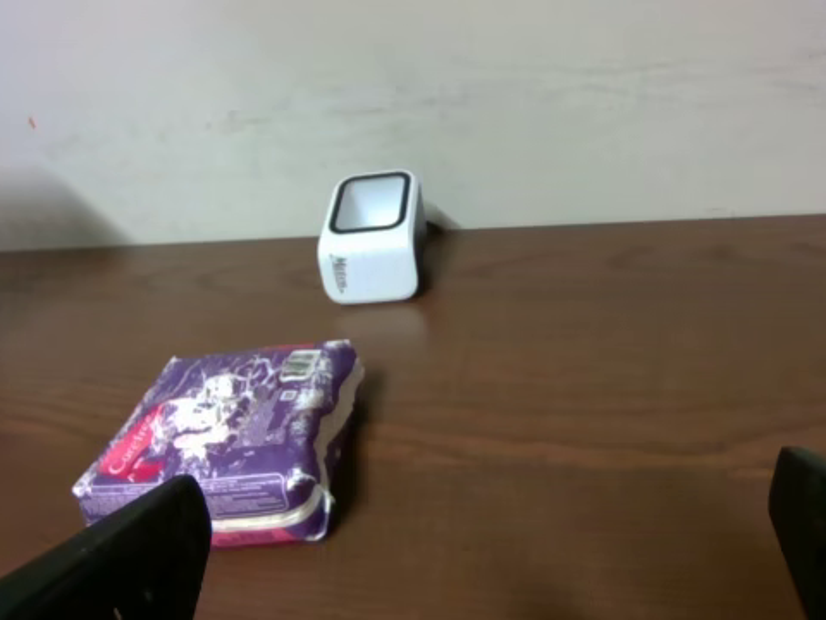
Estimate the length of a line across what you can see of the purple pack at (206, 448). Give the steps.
Physical span: about 12.7 cm
Edge pixels: (100, 456), (342, 439)
Span in pixels = sqrt((342 - 100)^2 + (456 - 439)^2) = 243 px
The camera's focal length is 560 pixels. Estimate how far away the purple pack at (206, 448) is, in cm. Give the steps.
Depth = focal length * physical span / span in pixels = 560 * 12.7 / 243 = 29.3 cm
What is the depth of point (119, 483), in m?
0.28
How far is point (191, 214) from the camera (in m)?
0.70
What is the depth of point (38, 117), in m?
0.67
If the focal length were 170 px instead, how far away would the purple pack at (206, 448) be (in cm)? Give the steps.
Depth = focal length * physical span / span in pixels = 170 * 12.7 / 243 = 8.9 cm
